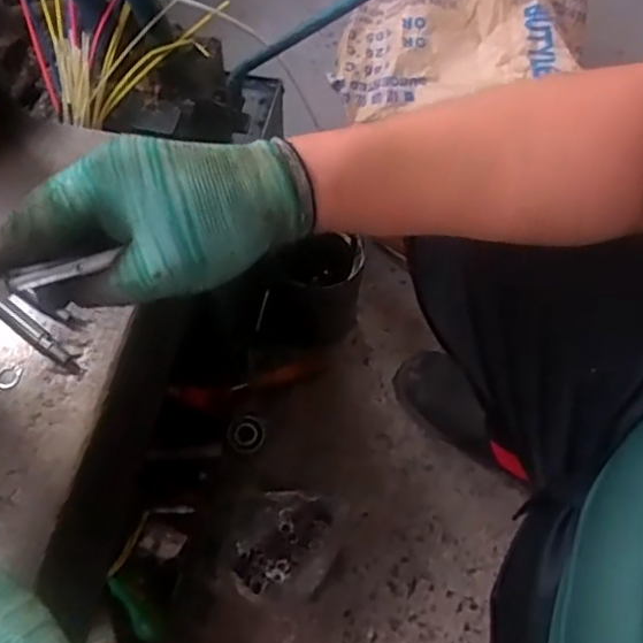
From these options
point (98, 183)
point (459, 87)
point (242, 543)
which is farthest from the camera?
point (459, 87)

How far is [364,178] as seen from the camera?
343mm

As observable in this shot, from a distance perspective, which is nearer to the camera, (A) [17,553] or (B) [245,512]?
(A) [17,553]

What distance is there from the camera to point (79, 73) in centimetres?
58.6

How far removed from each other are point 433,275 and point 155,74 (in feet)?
1.117

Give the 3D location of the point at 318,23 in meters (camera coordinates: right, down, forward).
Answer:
(-0.003, -0.253, 0.538)

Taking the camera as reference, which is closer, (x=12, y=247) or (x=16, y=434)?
(x=12, y=247)

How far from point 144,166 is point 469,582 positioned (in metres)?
0.663

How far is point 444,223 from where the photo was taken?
38.5 cm

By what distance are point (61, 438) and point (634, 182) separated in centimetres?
37.1

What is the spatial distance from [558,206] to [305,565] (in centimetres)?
52.5

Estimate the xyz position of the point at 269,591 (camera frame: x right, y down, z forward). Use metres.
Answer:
(-0.056, 0.292, 0.754)

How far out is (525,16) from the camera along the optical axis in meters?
0.848

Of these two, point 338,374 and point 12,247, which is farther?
point 338,374

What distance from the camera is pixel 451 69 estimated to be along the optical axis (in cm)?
86.0

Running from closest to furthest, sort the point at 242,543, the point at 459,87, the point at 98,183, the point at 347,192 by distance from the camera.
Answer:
the point at 98,183 → the point at 347,192 → the point at 242,543 → the point at 459,87

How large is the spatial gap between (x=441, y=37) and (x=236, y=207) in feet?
2.228

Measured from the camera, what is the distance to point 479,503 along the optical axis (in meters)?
0.840

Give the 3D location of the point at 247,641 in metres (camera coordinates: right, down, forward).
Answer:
(-0.080, 0.345, 0.758)

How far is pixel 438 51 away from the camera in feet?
2.824

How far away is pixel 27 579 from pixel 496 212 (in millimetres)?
328

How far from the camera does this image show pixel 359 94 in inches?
34.27

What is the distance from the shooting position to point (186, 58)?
665mm
